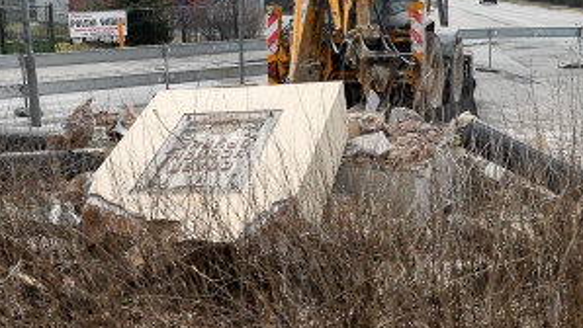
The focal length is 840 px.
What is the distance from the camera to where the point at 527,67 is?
62.2 feet

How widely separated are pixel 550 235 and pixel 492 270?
536 millimetres

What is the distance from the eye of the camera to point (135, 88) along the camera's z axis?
1687 centimetres

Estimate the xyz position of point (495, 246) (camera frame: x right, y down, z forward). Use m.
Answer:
(0.76, 0.31, 3.10)

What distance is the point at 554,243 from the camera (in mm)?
3235

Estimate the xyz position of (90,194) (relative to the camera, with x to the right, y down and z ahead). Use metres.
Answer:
(-1.11, 0.17, 4.82)

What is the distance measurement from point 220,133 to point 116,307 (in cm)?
266

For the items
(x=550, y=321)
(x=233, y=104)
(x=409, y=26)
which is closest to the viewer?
(x=550, y=321)

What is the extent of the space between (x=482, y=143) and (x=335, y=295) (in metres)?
3.58

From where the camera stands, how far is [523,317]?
2.87 m

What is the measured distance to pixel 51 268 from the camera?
151 inches

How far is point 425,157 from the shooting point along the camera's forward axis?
5744 mm

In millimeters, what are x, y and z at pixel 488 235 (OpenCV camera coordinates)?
(806, 293, 3407)

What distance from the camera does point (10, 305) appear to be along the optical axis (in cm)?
329

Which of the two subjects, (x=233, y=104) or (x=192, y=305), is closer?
(x=192, y=305)

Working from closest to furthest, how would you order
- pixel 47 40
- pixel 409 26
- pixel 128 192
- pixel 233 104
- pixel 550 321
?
1. pixel 550 321
2. pixel 128 192
3. pixel 233 104
4. pixel 409 26
5. pixel 47 40

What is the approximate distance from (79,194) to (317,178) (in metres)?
1.50

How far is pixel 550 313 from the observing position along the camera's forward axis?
9.24 ft

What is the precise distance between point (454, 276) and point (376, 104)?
6.39m

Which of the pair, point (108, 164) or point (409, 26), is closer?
point (108, 164)

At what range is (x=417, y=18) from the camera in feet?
34.3

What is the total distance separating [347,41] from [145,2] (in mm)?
22114

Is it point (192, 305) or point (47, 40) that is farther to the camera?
point (47, 40)
